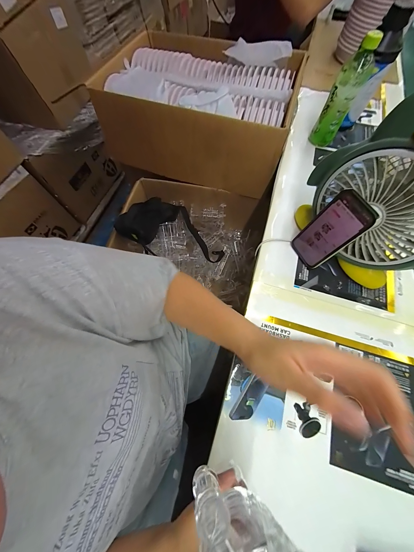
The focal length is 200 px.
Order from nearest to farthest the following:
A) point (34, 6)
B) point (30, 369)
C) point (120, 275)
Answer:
1. point (30, 369)
2. point (120, 275)
3. point (34, 6)

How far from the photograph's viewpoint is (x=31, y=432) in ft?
0.508

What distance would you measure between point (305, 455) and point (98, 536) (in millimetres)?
290

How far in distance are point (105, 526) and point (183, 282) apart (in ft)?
0.974

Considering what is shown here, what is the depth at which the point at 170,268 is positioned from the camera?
1.154ft

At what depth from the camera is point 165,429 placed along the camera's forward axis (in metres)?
0.361

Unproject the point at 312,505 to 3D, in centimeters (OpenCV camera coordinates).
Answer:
(15.4, 33.3, 28.6)

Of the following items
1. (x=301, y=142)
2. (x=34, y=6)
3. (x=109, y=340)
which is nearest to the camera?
(x=109, y=340)

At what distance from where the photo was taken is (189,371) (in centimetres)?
45.0

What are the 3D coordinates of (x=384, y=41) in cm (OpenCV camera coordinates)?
(38.9, -51.3, 43.0)

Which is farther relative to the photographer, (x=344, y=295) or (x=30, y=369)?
(x=344, y=295)

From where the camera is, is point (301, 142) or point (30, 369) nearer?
point (30, 369)

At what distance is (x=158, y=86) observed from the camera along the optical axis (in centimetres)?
59.0

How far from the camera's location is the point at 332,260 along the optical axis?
42.9 centimetres

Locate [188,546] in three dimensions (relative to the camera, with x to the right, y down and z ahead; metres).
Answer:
(-0.021, 0.292, 0.212)

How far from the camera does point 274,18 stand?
74.4 centimetres

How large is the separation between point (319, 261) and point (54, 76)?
1700mm

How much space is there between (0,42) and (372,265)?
1.623 meters

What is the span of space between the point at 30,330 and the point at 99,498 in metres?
0.209

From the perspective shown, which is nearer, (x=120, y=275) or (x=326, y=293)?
(x=120, y=275)

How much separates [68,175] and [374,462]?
1482 millimetres

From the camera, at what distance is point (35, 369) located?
0.155 meters

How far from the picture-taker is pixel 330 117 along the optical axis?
1.622 feet
